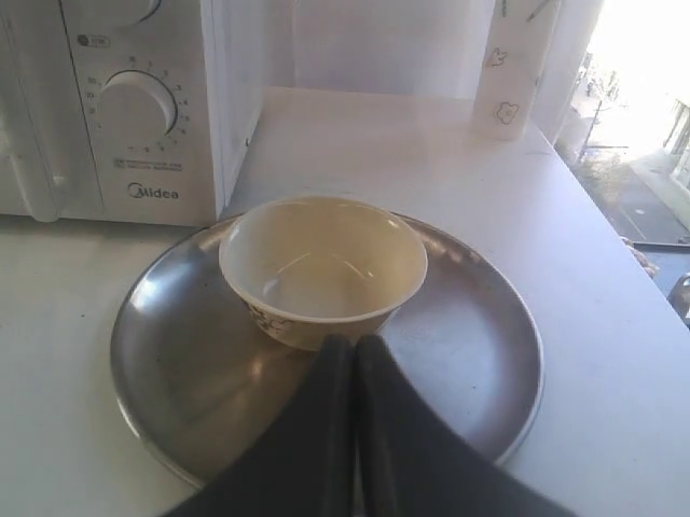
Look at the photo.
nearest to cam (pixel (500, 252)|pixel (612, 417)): pixel (612, 417)
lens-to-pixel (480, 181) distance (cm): 58
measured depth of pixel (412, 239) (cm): 36
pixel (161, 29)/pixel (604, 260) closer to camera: pixel (161, 29)
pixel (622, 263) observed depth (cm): 47
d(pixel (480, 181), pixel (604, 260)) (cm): 16
